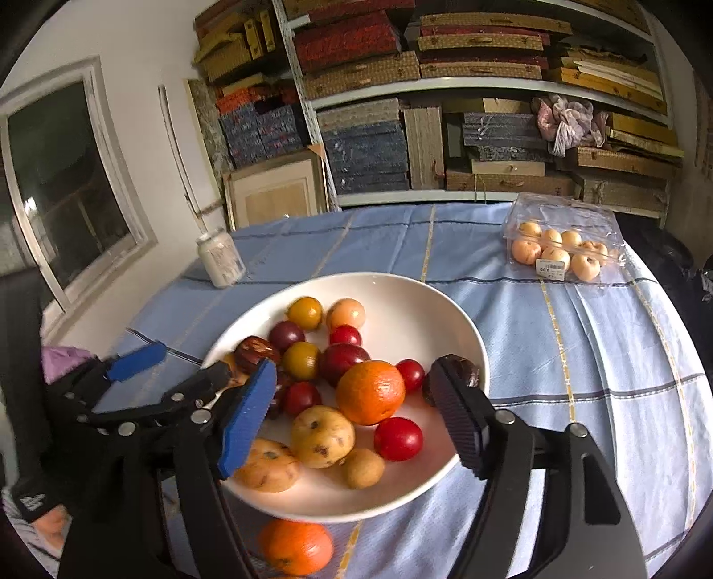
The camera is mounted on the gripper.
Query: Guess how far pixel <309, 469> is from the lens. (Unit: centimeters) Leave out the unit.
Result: 16.6
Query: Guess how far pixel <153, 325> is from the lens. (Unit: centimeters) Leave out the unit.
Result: 38.0
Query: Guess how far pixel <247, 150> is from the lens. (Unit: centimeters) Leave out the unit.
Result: 136.3
